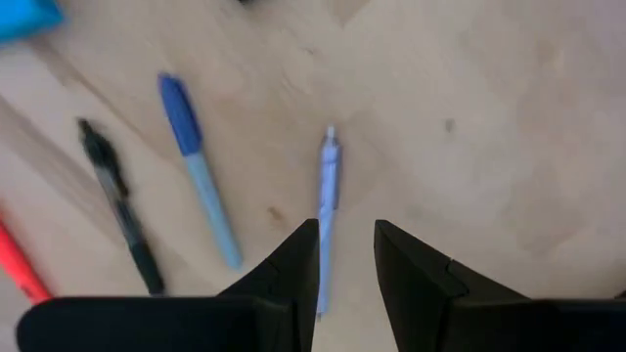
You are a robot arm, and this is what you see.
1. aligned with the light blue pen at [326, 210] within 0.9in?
Nope
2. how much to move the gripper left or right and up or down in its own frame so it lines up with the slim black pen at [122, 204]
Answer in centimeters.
Left 14.4cm, down 3.9cm
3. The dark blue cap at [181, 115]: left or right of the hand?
Left
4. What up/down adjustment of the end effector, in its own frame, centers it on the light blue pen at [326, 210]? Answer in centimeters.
Down 4.4cm
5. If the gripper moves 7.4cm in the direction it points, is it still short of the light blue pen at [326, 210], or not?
Yep
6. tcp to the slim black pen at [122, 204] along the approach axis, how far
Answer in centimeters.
Around 10.1cm
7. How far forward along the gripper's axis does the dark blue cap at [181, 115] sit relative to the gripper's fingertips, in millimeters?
Around 103mm
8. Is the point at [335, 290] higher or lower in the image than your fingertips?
Lower
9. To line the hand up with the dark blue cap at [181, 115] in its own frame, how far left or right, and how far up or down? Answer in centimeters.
Left 9.4cm, up 2.2cm
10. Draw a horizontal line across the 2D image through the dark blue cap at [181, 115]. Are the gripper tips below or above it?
Below
